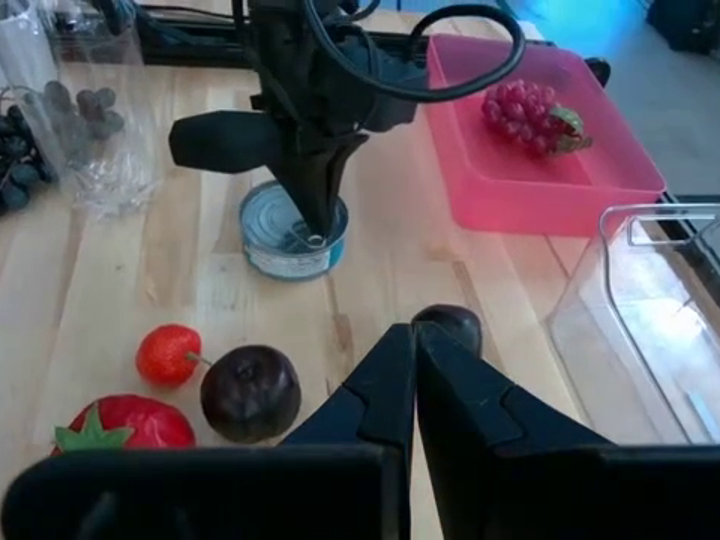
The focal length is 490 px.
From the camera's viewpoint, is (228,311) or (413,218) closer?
(228,311)

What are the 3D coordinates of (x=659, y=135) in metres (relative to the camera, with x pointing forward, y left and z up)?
(2.245, -1.419, 0.637)

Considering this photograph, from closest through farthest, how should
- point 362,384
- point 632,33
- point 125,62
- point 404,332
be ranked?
point 362,384, point 404,332, point 125,62, point 632,33

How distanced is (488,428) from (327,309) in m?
0.31

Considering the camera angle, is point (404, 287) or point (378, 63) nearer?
point (378, 63)

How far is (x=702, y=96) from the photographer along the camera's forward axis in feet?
8.39

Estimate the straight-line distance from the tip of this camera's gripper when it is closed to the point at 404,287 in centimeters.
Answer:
28.7

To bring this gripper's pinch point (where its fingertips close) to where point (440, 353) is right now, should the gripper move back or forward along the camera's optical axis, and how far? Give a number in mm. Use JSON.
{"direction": "back", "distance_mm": 21}

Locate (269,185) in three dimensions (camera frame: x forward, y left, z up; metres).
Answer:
(0.395, 0.072, 0.068)

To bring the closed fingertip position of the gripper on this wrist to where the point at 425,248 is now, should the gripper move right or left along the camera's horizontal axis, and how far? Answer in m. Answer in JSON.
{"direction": "right", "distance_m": 0.043}

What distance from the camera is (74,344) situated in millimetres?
329

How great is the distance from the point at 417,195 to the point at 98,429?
328 millimetres

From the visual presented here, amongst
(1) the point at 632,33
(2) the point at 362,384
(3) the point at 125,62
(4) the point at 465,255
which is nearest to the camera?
(2) the point at 362,384

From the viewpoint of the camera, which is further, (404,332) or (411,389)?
(404,332)

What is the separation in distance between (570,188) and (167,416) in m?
0.34

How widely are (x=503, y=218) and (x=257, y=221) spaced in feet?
0.70

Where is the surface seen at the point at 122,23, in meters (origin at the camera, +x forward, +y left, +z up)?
(0.319, 0.154, 0.161)

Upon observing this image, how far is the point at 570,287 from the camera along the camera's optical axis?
413 mm

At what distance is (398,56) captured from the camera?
606mm

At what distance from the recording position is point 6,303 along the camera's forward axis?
34.1 cm

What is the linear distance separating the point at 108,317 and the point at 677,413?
1.367ft

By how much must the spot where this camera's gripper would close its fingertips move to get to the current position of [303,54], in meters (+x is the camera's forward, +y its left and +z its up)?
(0.182, 0.048, 0.146)

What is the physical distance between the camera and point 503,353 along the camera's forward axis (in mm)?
367

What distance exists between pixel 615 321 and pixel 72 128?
441mm

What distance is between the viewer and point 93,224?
0.40 m

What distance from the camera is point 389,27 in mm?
672

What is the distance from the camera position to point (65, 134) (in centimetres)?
34.4
